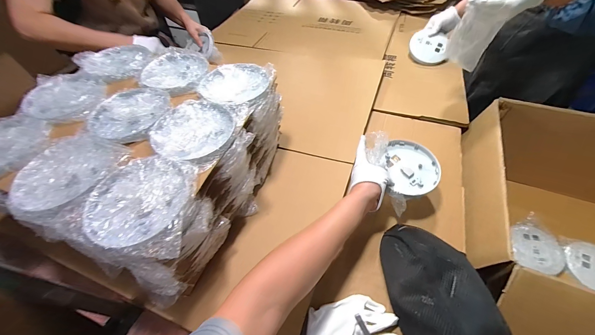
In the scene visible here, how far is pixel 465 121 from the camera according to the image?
27.37 inches

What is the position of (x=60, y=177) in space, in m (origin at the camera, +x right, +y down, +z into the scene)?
(-0.349, 0.015, 0.371)

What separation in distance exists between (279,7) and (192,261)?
1.156 meters

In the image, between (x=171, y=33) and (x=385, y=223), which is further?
(x=171, y=33)

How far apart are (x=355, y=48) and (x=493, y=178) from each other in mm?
656

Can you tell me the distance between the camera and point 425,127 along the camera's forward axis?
27.73 inches

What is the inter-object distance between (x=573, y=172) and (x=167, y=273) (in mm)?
1057

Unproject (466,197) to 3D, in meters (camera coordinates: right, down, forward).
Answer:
(0.375, 0.067, 0.557)

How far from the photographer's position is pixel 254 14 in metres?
1.127

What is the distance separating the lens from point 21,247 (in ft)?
1.838

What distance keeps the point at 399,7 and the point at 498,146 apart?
818 millimetres

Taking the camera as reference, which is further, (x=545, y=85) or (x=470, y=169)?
(x=545, y=85)

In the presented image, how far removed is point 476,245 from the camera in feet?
1.589

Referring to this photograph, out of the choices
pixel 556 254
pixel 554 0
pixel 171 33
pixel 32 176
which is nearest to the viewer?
pixel 32 176

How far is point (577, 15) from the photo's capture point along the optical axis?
50.7cm

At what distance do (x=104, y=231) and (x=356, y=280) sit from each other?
16.04 inches

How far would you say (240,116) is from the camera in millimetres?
444

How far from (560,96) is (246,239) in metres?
0.892

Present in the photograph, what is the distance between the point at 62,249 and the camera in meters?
0.560

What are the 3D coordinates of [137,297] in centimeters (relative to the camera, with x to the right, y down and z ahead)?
(-28.4, 23.0, 44.7)

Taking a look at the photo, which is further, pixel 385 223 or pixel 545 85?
pixel 545 85

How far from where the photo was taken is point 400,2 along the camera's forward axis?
3.562 ft

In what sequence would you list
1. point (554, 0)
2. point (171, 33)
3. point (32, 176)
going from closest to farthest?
point (32, 176) → point (554, 0) → point (171, 33)
